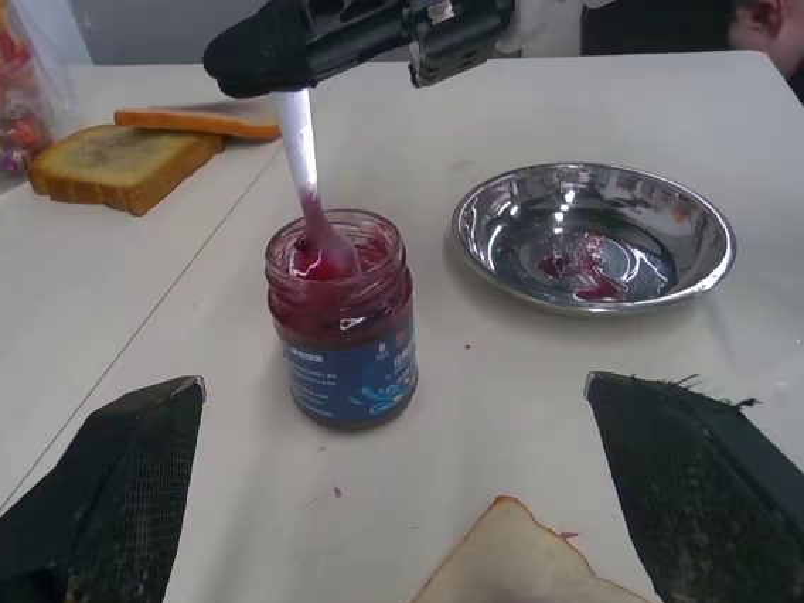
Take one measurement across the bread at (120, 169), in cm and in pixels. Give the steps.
True size ≈ 12.6 cm
Opposite edges: (35, 161), (189, 176)
Size in the image = √((189 − 35)² + (176 − 161)²) = 155 px
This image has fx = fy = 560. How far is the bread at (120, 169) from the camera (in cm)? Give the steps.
Distance = focal length × true size ÷ size in the image = 560 × 12.6 ÷ 155 = 45.5 cm
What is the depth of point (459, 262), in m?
0.322
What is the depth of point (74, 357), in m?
0.294
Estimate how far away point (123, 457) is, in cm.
6.8
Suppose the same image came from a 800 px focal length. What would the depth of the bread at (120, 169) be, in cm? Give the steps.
Distance = focal length × true size ÷ size in the image = 800 × 12.6 ÷ 155 = 65.0 cm
